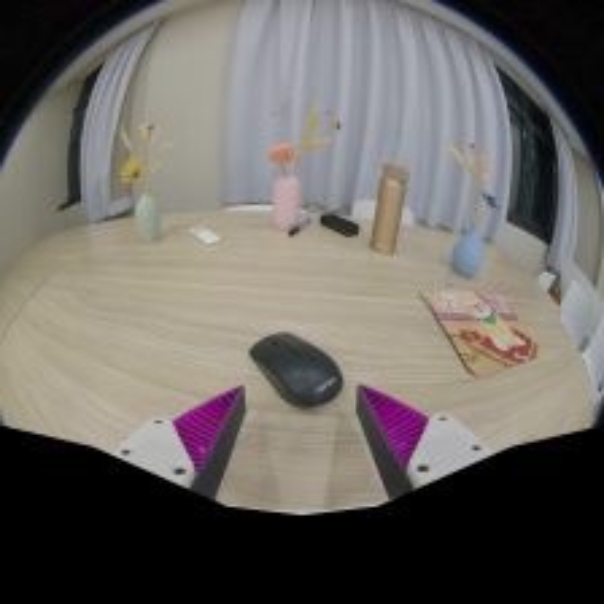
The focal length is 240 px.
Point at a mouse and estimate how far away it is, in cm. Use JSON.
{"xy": [303, 373], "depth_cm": 21.0}
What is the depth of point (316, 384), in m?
0.20
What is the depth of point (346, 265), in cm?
46.7
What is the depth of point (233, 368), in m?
0.24
